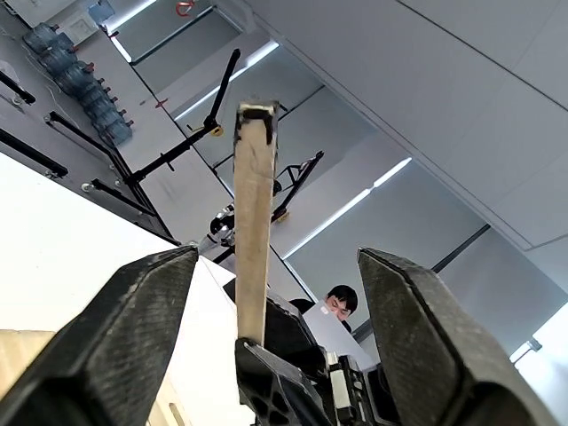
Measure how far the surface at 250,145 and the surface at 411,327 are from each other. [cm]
That's roughly 7.1 centimeters.
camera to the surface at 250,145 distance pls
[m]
It's roughly 0.090 meters from the lens.
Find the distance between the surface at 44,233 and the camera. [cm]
Somewhere near 32.6 centimeters.
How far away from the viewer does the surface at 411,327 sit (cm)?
Roughly 6.4 centimeters.
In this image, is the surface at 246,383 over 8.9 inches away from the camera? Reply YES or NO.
NO
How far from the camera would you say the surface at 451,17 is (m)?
It's roughly 1.469 meters from the lens.
